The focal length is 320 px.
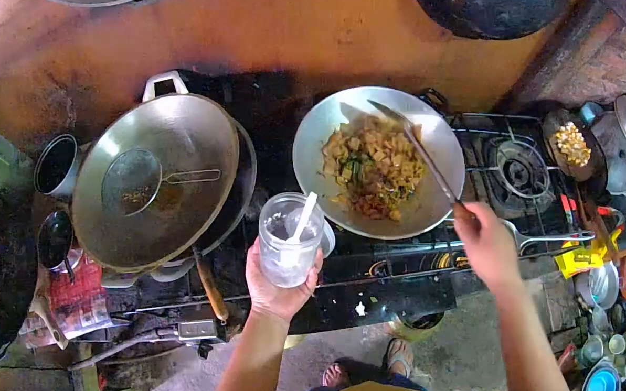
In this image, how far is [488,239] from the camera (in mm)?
399

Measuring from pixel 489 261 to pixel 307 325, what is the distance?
50.3cm

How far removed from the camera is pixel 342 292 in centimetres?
72.0

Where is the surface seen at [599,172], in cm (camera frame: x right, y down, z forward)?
(92.5, -11.2, 74.8)

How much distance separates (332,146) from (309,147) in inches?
2.48

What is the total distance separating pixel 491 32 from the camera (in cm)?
48.2

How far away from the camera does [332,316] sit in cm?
74.6

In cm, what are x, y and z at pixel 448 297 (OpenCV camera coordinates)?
(34.6, 25.6, 74.7)

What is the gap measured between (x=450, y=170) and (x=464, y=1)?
13.85 inches

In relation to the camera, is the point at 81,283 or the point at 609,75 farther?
the point at 609,75

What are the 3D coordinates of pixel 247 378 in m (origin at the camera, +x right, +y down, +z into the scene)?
(-0.091, 0.237, 0.370)

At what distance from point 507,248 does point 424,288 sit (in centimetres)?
38.2

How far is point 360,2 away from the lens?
21.28 inches

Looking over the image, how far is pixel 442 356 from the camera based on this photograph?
1196 millimetres

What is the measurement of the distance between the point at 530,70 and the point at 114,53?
41.27 inches

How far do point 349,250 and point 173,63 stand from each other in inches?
22.16

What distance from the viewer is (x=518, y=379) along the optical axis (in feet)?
0.999

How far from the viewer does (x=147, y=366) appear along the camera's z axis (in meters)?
1.138

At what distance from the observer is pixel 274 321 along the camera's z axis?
1.548 feet
